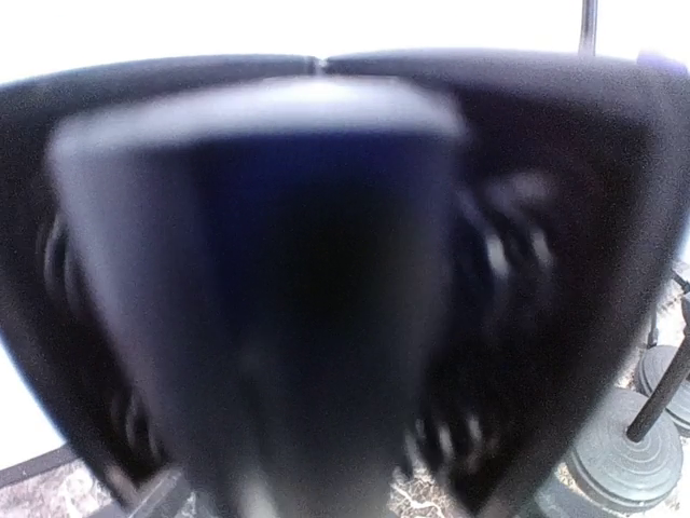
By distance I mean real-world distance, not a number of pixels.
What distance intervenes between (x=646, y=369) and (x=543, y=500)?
1.113 ft

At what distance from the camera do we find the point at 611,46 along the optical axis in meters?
0.481

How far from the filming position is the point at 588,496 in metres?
0.176

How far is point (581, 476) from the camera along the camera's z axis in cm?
19.0

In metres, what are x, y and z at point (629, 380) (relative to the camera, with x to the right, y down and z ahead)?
(0.276, 0.113, 0.260)

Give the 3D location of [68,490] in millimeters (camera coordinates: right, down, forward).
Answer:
(-193, 166, 182)

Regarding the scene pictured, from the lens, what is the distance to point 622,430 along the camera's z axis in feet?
0.703

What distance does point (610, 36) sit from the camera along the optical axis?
0.472 metres

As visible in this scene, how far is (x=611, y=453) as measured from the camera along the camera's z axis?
0.198m

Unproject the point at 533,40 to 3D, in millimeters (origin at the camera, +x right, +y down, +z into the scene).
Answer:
(274, -306, 402)

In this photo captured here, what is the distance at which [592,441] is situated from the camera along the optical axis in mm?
210

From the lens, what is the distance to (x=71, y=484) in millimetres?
187

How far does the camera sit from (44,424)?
206 millimetres
